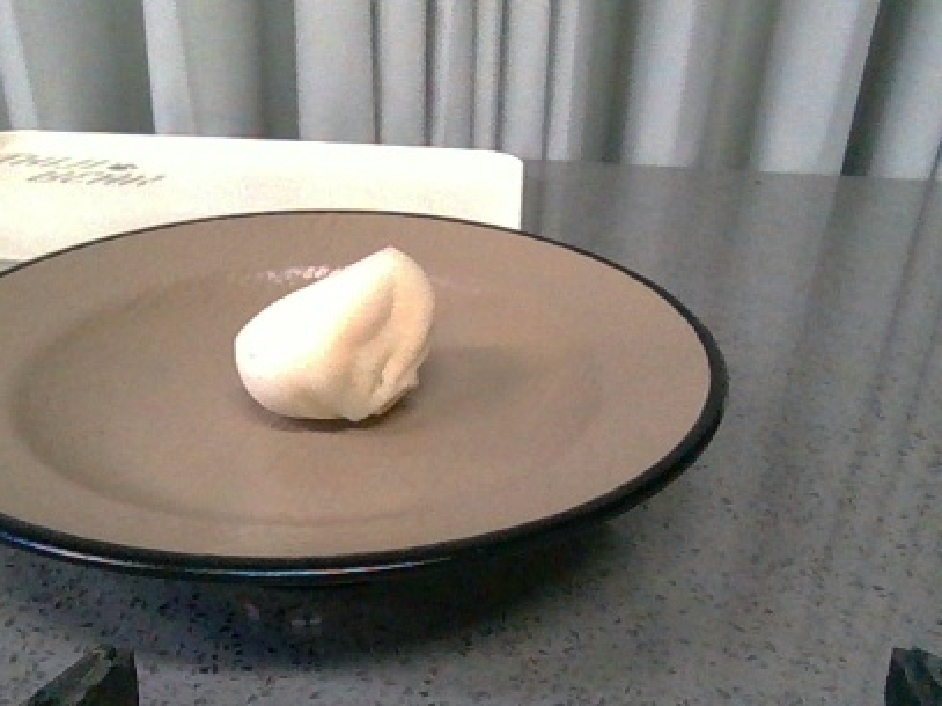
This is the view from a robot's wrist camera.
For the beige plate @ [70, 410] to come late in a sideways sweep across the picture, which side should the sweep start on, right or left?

right

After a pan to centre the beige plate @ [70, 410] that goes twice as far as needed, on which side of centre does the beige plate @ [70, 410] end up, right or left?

right

